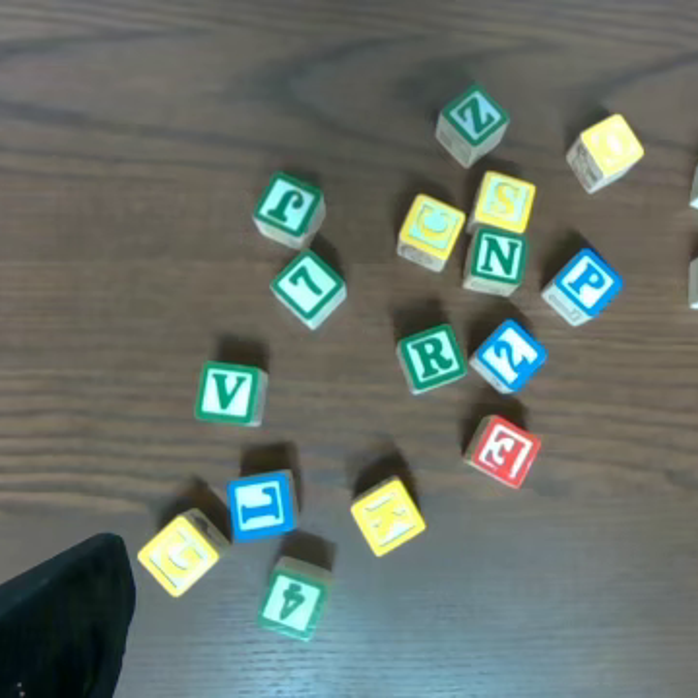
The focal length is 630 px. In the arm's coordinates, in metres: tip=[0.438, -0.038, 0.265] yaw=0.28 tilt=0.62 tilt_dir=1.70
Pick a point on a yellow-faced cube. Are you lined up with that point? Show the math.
Yellow-faced cube: at (177, 555)
Going straight down, the gripper lands at: (375, 485)
Gap right in the picture ≈ -0.099 m
Gap up in the picture ≈ -0.036 m
Picture right, in the arm's axes = (cos(yaw), sin(yaw)) = (cos(0.28), sin(0.28)) = (0.961, 0.276)
Picture up, in the arm's axes = (-sin(yaw), cos(yaw)) = (-0.276, 0.961)
Move = gap right × picture right + gap up × picture up = -0.099 × (0.961, 0.276) + (-0.036) × (-0.276, 0.961) = (-0.085, -0.062) m
Goal = tip + move = (0.438, -0.038) + (-0.085, -0.062) = (0.353, -0.100) m
Length of the move = √((-0.085)² + (-0.062)²) = 0.105 m
Lined up (within 0.02 m)? 0.105 ≥ 0.02, so no
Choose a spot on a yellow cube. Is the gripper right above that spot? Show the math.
Yellow cube: at (382, 510)
Going straight down, the gripper lands at: (375, 485)
Gap right in the picture ≈ 0.004 m
Gap up in the picture ≈ -0.014 m
Picture right, in the arm's axes = (cos(yaw), sin(yaw)) = (cos(0.28), sin(0.28)) = (0.961, 0.276)
Picture up, in the arm's axes = (-sin(yaw), cos(yaw)) = (-0.276, 0.961)
Move = gap right × picture right + gap up × picture up = 0.004 × (0.961, 0.276) + (-0.014) × (-0.276, 0.961) = (0.008, -0.012) m
Goal = tip + move = (0.438, -0.038) + (0.008, -0.012) = (0.446, -0.050) m
Length of the move = √(0.008² + (-0.012)²) = 0.014 m
Lined up (within 0.02 m)? 0.014 < 0.02, so yes
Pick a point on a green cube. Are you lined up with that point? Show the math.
Green cube: at (431, 361)
Going straight down, the gripper lands at: (375, 485)
Gap right in the picture ≈ 0.028 m
Gap up in the picture ≈ 0.066 m
Picture right, in the arm's axes = (cos(yaw), sin(yaw)) = (cos(0.28), sin(0.28)) = (0.961, 0.276)
Picture up, in the arm's axes = (-sin(yaw), cos(yaw)) = (-0.276, 0.961)
Move = gap right × picture right + gap up × picture up = 0.028 × (0.961, 0.276) + 0.066 × (-0.276, 0.961) = (0.009, 0.071) m
Goal = tip + move = (0.438, -0.038) + (0.009, 0.071) = (0.447, 0.033) m
Length of the move = √(0.009² + 0.071²) = 0.072 m
Lined up (within 0.02 m)? 0.072 ≥ 0.02, so no
